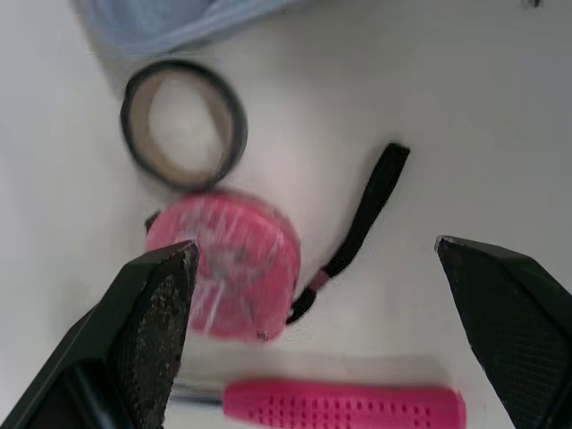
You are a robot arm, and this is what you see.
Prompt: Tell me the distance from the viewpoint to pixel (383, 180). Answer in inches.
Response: Close to 4.4 inches.

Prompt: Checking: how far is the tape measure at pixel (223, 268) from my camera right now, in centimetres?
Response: Depth: 11.8 centimetres.

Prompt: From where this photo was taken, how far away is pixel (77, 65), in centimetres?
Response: It's 11.3 centimetres away.

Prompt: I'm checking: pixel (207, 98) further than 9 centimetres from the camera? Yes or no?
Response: yes

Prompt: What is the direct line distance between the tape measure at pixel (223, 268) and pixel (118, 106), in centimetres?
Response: 6.4 centimetres

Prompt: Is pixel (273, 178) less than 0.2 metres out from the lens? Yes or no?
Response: yes

